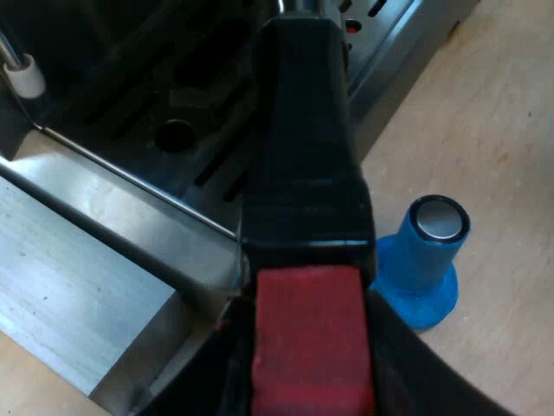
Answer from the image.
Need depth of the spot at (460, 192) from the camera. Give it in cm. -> 30.1 centimeters
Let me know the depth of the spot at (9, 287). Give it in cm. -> 21.3 centimeters
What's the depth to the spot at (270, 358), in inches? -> 3.5 inches
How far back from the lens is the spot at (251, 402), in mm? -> 85 millimeters
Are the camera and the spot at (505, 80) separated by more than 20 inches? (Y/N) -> N
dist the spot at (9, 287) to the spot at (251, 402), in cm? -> 16.6 centimeters
